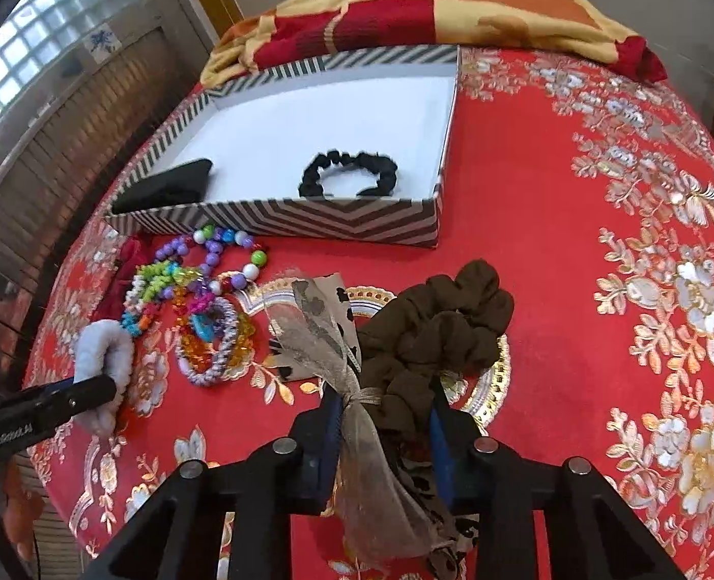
Who's closer to the camera, the striped box at (283, 223) or the brown scrunchie at (441, 332)? Use a full sentence.
Depth-wise, of the striped box at (283, 223) and the brown scrunchie at (441, 332), the nearer is the brown scrunchie.
From where this photo was taken, how far away is the black scrunchie at (349, 174)? No need to be exact. Use a full sentence.
Looking through the camera, the black scrunchie at (349, 174) is about 20 centimetres away.
Give me the range from the camera to the black pouch at (171, 187). No need to be exact. Use a full sentence.
From the lens, the black pouch at (171, 187) is about 24 centimetres away.
Say the depth of the sheer ribbon bow at (324, 337). No need to be exact. Use a full sentence.
The distance between the lens and the sheer ribbon bow at (324, 337) is 13 centimetres.
